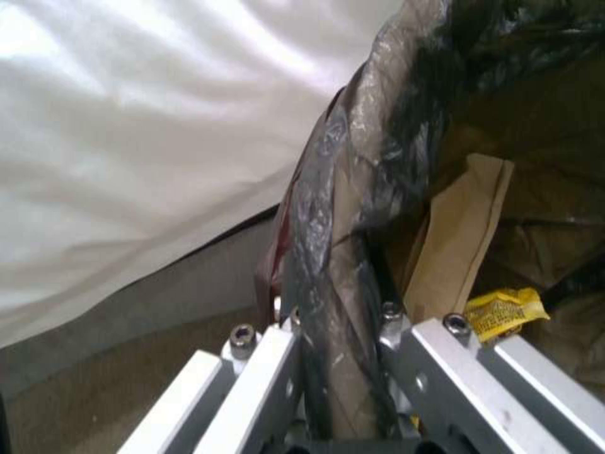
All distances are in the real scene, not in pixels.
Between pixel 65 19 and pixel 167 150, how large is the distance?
0.09 metres

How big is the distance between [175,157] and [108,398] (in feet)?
1.25

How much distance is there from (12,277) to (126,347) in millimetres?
282

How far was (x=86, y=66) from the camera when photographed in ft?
0.69

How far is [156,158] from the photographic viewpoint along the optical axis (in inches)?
10.41

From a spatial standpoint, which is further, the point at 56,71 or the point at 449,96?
the point at 56,71

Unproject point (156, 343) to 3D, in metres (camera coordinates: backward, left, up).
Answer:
(-0.518, 0.247, -0.147)

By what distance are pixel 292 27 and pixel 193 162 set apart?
4.96 inches

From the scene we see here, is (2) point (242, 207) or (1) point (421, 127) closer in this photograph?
(1) point (421, 127)

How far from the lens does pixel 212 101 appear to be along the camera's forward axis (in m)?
0.26

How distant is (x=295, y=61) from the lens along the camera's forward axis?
27.5 cm

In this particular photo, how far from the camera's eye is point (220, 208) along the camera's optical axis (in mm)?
323

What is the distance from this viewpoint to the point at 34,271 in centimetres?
27.0

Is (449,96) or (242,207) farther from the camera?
(242,207)

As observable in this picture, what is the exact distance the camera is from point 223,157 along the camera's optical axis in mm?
288

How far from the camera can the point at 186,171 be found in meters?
0.28

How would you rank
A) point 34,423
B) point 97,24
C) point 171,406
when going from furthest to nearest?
point 34,423 → point 97,24 → point 171,406

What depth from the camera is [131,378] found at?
0.49 metres

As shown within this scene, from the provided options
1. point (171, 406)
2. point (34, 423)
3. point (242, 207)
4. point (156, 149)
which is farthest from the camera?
point (34, 423)

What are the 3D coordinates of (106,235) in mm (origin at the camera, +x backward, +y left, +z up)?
(-282, 182, -5)

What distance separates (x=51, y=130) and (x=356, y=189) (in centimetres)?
23.6

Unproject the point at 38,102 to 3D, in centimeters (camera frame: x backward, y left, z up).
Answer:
(-20.8, 18.2, 6.5)

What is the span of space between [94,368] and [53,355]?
0.06m
